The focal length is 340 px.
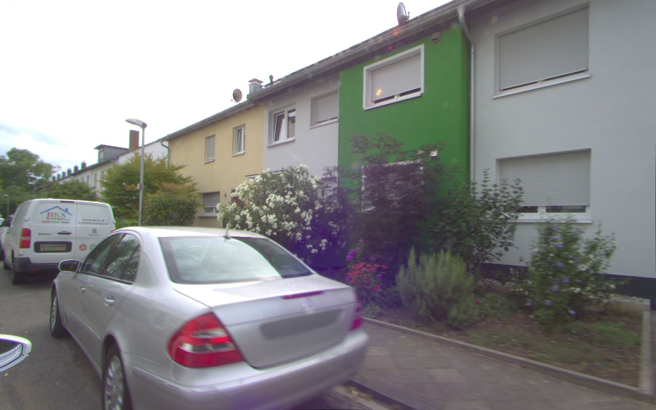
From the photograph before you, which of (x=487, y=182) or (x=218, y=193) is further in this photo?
(x=218, y=193)

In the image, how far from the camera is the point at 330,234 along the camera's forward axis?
7708 millimetres

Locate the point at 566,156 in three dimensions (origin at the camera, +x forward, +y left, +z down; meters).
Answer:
(6.61, -4.69, -1.03)

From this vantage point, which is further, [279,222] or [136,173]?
[136,173]

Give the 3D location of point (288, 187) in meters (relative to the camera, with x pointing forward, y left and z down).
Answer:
(7.33, 0.88, -0.50)

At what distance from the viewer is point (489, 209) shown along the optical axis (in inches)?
233

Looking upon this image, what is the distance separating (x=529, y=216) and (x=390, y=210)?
4.15m

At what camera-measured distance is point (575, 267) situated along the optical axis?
489 cm

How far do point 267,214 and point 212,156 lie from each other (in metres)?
11.0

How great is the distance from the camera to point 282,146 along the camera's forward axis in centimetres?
1242

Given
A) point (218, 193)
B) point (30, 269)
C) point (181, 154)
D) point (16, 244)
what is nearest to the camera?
point (30, 269)

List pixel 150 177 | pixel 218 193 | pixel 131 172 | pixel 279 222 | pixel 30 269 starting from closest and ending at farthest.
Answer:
pixel 279 222 → pixel 30 269 → pixel 131 172 → pixel 150 177 → pixel 218 193

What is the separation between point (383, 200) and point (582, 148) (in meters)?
3.80

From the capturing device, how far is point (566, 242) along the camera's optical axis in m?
4.18

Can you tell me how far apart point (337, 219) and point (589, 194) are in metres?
5.22

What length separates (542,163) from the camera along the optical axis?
6.90 meters

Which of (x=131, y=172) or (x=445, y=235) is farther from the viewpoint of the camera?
(x=131, y=172)

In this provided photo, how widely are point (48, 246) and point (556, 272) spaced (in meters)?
9.53

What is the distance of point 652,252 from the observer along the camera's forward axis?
5588 millimetres

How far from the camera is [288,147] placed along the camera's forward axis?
12.2 meters

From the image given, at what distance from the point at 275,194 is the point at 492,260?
193 inches

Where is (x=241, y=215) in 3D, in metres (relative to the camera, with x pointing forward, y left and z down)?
(7.40, 1.92, 0.09)

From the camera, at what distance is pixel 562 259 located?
13.7 ft
